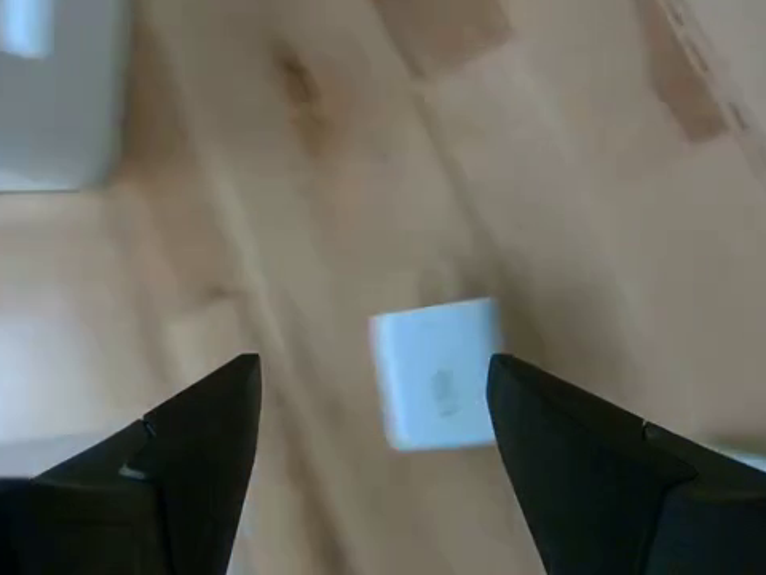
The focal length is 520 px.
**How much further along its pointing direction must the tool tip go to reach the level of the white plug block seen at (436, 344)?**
5.1 cm.

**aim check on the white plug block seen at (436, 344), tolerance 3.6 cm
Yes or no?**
Yes.

